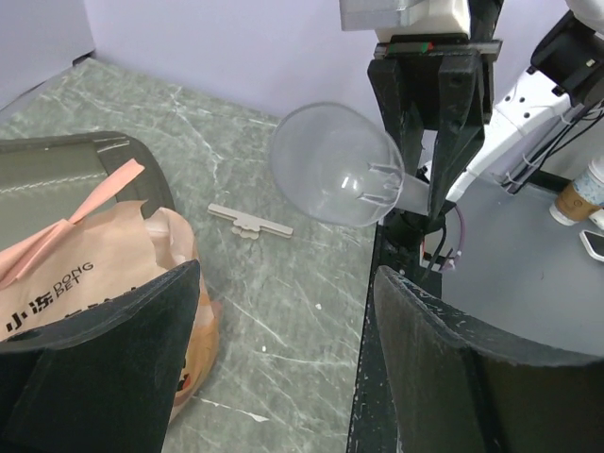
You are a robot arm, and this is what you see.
Please tell me the depth of the point at (199, 103) as seen from the camera.
a) 273 millimeters
b) 391 millimeters
c) 805 millimeters
d) 561 millimeters
Answer:
c)
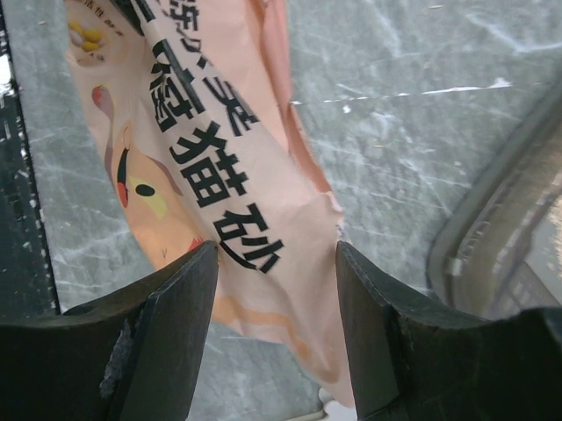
Please tell me the depth of the point at (133, 127) as seen from the camera.
a) 23 millimeters
b) 44 millimeters
c) 82 millimeters
d) 156 millimeters
Answer:
d)
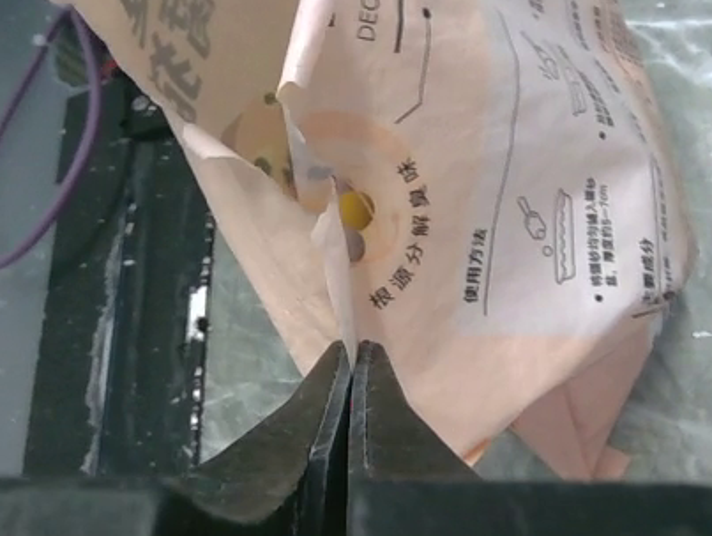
Please tell me the depth of the point at (373, 186) as seen from the camera.
a) 158 millimeters
b) 372 millimeters
c) 103 millimeters
d) 242 millimeters
Answer:
a)
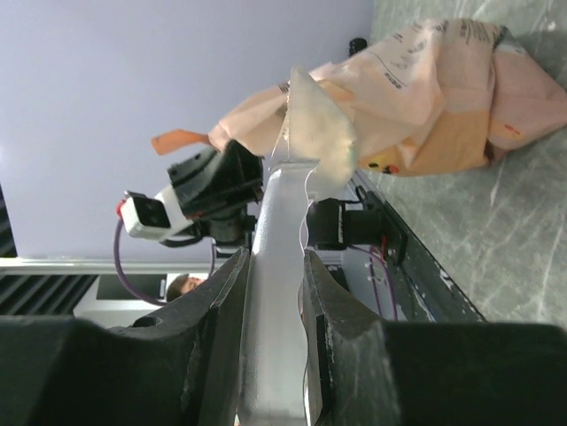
Please tell me the depth of the point at (486, 49) as seen from the camera.
a) 140 millimeters
b) 76 millimeters
c) 41 millimeters
d) 258 millimeters
Answer:
d)
